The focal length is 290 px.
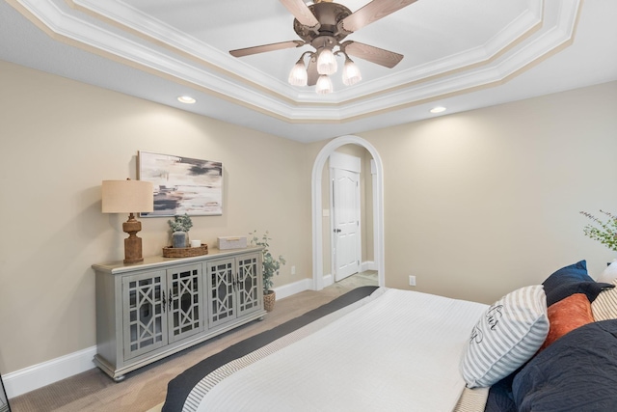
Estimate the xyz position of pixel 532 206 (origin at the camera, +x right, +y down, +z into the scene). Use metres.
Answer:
(2.24, 0.01, 2.88)

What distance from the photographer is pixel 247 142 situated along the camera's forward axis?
376 centimetres

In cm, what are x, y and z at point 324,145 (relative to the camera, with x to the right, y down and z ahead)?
(24, -92, 438)

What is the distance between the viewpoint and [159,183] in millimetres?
2826

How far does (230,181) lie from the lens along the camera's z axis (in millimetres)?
3545

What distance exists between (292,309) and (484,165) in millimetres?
2795

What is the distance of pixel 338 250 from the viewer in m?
5.00

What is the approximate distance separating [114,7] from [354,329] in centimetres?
253

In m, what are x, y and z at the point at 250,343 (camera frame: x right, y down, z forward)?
(-0.30, 0.70, 1.46)

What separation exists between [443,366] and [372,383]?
349mm

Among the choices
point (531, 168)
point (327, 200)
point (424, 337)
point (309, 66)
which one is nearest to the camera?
point (424, 337)

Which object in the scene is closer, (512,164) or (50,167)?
(50,167)

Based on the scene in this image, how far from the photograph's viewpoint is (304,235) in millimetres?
4555

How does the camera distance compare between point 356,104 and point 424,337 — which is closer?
point 424,337

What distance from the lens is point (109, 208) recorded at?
2244 millimetres

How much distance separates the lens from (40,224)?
85.0 inches

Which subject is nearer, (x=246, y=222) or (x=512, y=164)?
(x=512, y=164)

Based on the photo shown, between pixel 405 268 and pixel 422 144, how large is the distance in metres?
1.58

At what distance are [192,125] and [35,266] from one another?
6.05 feet

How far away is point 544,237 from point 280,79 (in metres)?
3.10

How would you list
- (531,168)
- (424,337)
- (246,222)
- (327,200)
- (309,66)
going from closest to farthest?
(424,337) < (309,66) < (531,168) < (246,222) < (327,200)

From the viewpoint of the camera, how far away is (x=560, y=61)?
2.20m

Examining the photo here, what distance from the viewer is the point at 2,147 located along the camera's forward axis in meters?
2.02
